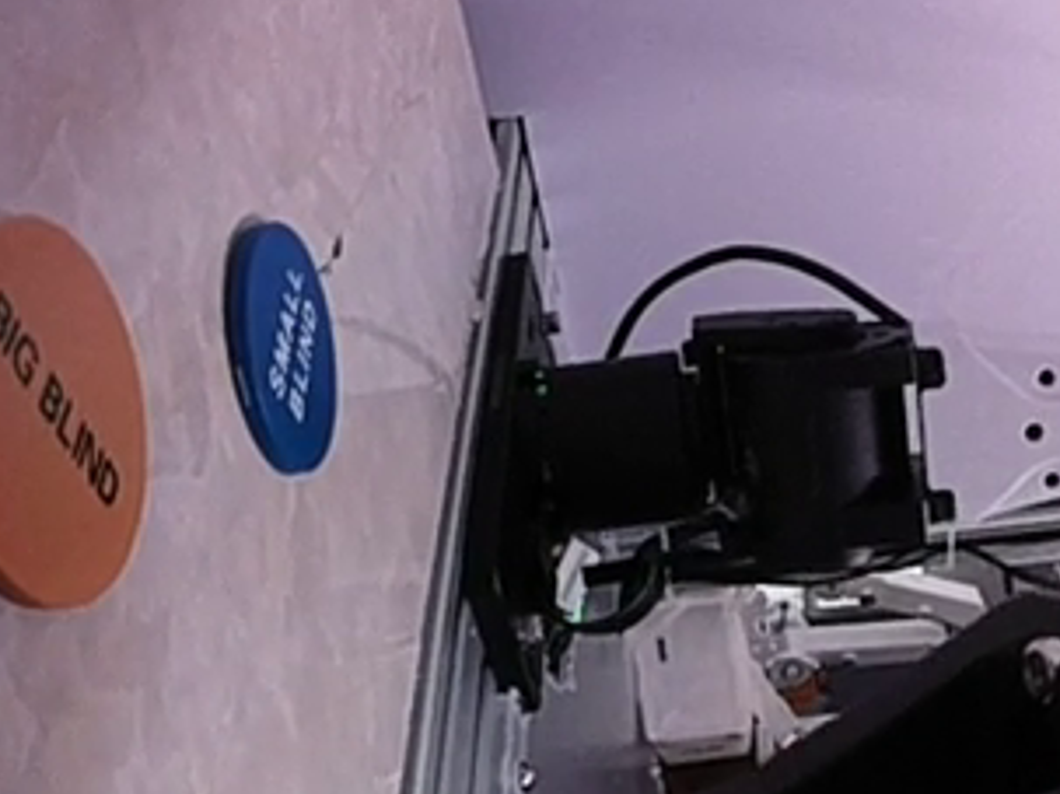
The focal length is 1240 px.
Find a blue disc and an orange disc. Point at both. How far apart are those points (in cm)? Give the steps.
Blue disc: pixel (278, 299), depth ≈ 22.2 cm
Orange disc: pixel (29, 379), depth ≈ 13.8 cm
Offset across the image ≈ 3.1 cm
Depth offset = 22.2 - 13.8 = 8.4 cm
Total distance = sqrt(offset across the image^2 + depth offset^2) = sqrt(3.1^2 + 8.4^2) = 9.0 cm
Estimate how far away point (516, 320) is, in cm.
47.0
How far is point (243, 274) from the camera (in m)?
0.210
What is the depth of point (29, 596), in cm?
13.5
